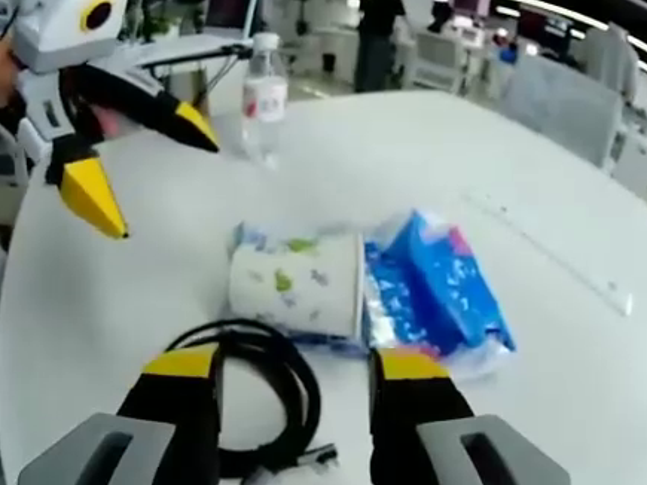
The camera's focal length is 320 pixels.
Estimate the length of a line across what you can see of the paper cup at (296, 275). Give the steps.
Real span: about 5.7 cm
Edge pixels: (294, 328), (298, 238)
Span in the image = sqrt((298 - 294)^2 + (328 - 238)^2) = 90 px
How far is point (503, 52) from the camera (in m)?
3.647
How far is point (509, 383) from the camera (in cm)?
17.1
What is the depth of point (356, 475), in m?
0.133
